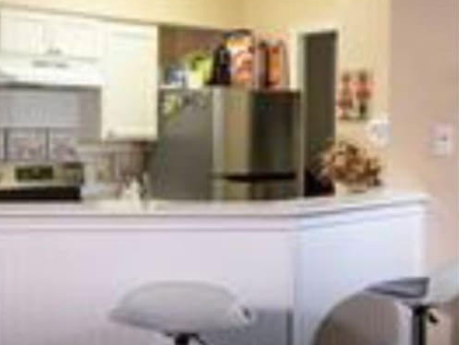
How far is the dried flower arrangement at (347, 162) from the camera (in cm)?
375.8
